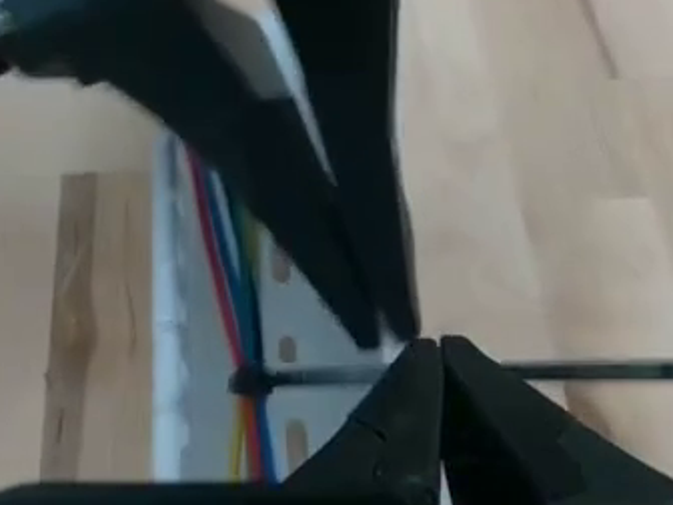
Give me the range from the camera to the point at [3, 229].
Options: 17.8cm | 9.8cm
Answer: 17.8cm
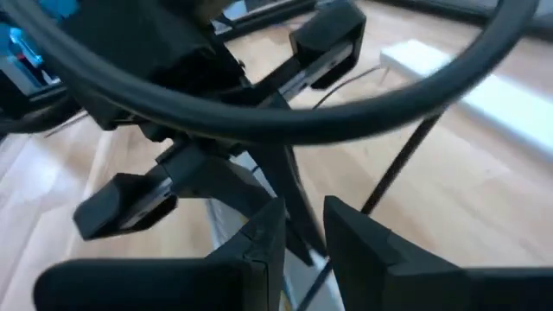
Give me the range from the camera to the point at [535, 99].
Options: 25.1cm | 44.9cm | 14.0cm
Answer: 25.1cm
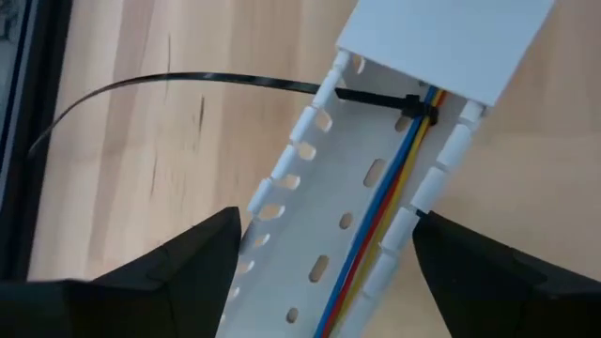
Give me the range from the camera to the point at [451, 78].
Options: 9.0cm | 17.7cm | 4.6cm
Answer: 9.0cm
